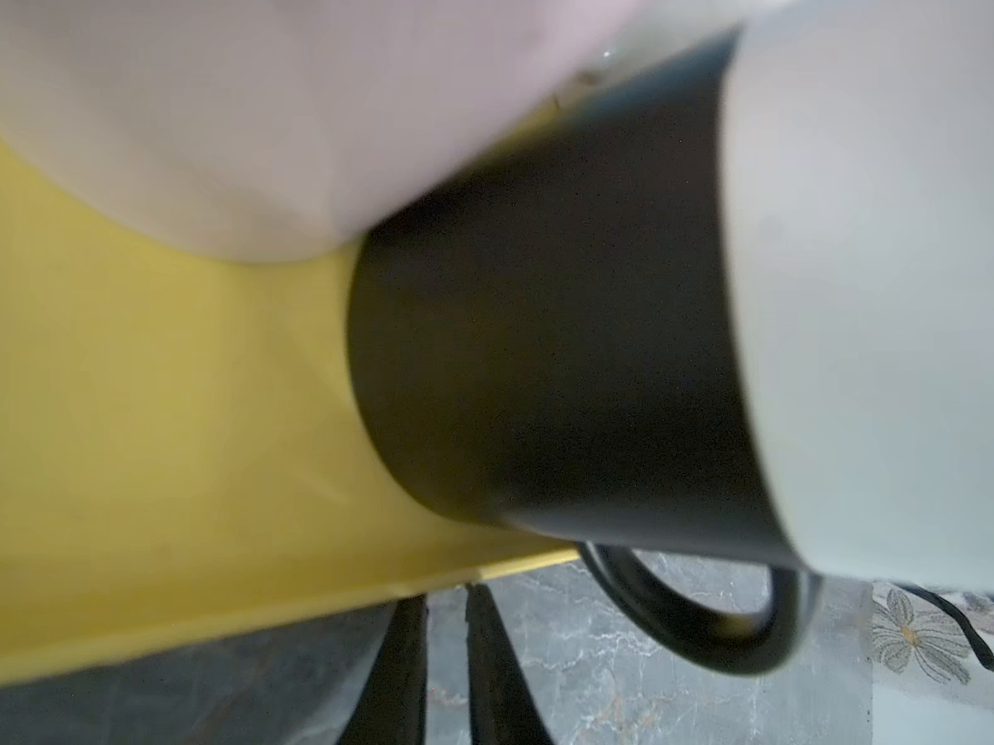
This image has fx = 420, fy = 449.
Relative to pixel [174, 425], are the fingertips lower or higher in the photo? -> In the photo, the fingertips appear lower than pixel [174, 425].
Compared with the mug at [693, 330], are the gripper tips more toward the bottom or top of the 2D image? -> The gripper tips are nearer the bottom of the 2D image than the mug at [693, 330].
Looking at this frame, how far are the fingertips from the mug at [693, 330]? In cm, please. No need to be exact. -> My estimate: 8 centimetres.
